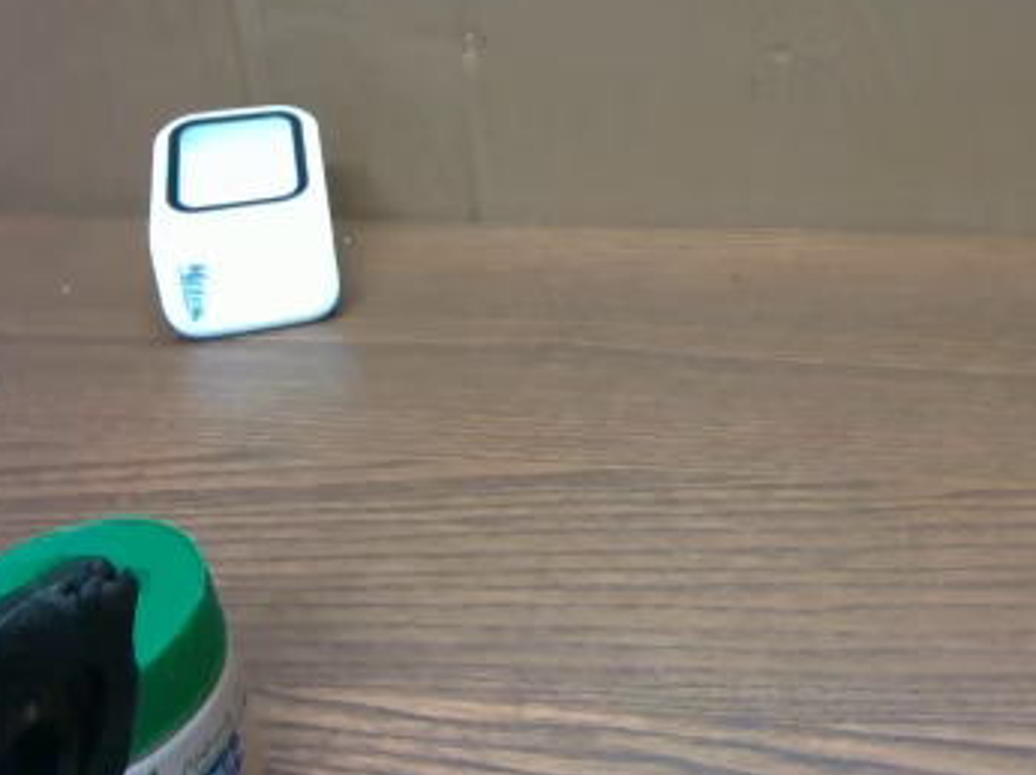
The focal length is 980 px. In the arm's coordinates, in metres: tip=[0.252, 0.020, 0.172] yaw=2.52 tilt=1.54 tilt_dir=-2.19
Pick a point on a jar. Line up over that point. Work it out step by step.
Jar: pixel (196, 758)
Spot straight below the gripper: below the picture
Error right in the picture ≈ -0.109 m
Error up in the picture ≈ 0.084 m
Picture right, in the arm's axes = (cos(yaw), sin(yaw)) = (cos(2.52), sin(2.52)) = (-0.813, 0.582)
Picture up, in the arm's axes = (-sin(yaw), cos(yaw)) = (-0.582, -0.813)
Move = error right × picture right + error up × picture up = -0.109 × (-0.813, 0.582) + 0.084 × (-0.582, -0.813) = (0.040, -0.132) m
Target = tip + move = (0.252, 0.020) + (0.040, -0.132) = (0.292, -0.112) m
Distance to move = √(0.040² + (-0.132)²) = 0.138 m
Already lined up (within 0.02 m)? 0.138 ≥ 0.02, so no
